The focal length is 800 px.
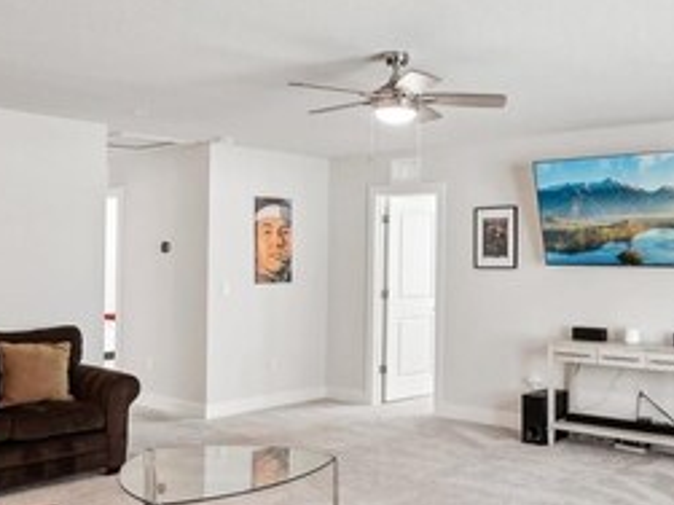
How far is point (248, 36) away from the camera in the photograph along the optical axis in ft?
12.5

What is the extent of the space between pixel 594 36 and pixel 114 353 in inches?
263

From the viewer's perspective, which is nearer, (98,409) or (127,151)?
(98,409)

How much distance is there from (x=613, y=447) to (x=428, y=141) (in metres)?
2.93

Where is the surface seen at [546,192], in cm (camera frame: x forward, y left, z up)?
(598, -164, 47)

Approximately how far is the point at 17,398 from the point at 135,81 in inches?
84.0

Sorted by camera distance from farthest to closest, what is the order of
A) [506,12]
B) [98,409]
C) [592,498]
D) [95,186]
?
[95,186], [98,409], [592,498], [506,12]

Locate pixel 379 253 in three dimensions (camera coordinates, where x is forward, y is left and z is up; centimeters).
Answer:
(749, -44, -1)

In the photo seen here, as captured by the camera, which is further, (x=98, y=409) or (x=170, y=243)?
(x=170, y=243)

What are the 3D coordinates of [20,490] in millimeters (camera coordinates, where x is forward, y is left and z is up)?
(5095, 1789, -1384)

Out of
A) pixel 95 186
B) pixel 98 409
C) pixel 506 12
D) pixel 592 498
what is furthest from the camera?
pixel 95 186

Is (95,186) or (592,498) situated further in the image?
(95,186)

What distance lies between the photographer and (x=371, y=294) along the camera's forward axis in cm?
749

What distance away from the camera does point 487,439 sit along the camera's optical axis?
606 centimetres

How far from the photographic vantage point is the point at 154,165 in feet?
25.5

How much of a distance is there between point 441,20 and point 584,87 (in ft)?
4.92

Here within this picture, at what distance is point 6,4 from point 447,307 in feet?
14.3

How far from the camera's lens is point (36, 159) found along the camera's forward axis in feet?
20.3

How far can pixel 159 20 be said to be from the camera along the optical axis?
365 centimetres

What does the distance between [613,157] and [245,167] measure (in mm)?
3318

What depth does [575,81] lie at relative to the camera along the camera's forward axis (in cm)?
438

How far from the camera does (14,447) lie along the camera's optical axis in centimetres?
505

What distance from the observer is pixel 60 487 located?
5.12 m
